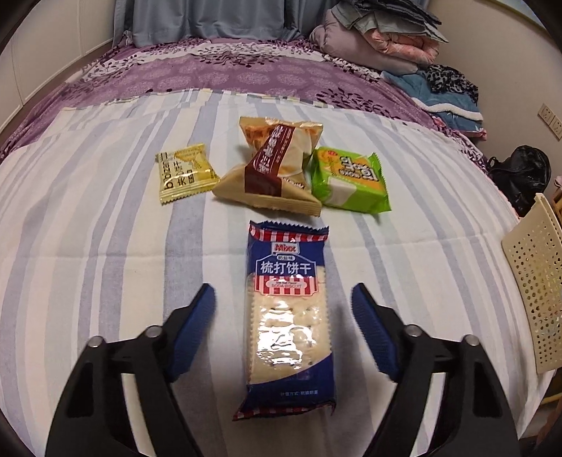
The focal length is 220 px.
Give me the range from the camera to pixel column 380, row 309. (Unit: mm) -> ~86 mm
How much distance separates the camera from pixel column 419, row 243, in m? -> ~0.181 m
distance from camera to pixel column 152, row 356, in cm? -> ~5.6 cm
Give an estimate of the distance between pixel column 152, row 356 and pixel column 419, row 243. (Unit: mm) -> ~217 mm
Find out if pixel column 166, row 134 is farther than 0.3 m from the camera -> no
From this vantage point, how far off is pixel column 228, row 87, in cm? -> ~46.7 cm
